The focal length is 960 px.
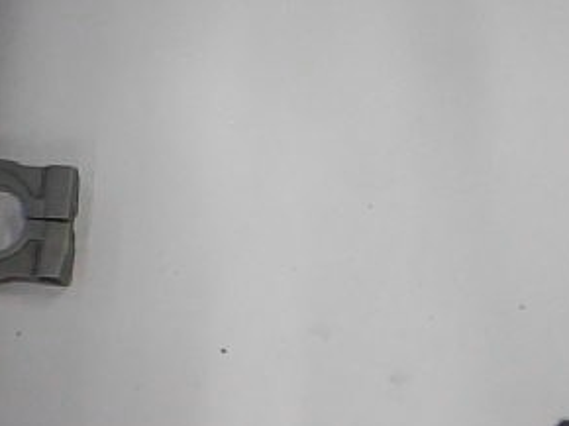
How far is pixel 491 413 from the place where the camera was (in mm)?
307

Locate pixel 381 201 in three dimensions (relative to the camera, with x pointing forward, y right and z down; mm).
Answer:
(329, 33, -4)

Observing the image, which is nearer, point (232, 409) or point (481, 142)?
point (232, 409)

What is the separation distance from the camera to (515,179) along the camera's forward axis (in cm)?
33.5

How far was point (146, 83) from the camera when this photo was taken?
0.337 m

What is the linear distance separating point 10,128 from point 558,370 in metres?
0.198

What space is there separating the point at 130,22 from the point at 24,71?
0.041 meters

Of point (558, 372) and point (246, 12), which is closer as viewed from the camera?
point (558, 372)

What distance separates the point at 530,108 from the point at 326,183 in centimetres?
7.7

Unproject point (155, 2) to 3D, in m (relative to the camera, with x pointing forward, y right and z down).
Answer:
(0.348, -0.046, -0.075)

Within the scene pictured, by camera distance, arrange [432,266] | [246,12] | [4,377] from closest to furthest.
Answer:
[4,377] → [432,266] → [246,12]

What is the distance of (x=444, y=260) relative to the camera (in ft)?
1.060

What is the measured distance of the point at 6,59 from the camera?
33.5 cm

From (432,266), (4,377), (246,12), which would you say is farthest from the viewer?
(246,12)

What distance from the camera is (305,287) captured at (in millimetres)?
316

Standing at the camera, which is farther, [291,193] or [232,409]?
[291,193]

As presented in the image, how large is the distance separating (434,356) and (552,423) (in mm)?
41

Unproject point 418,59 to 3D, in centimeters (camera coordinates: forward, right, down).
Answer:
(34.8, 4.7, -5.4)

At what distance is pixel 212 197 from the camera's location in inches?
12.76

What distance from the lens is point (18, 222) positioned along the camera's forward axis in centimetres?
31.0

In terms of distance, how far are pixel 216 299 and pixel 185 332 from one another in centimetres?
1.5

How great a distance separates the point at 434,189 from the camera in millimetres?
332

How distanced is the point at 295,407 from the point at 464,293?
2.66 inches
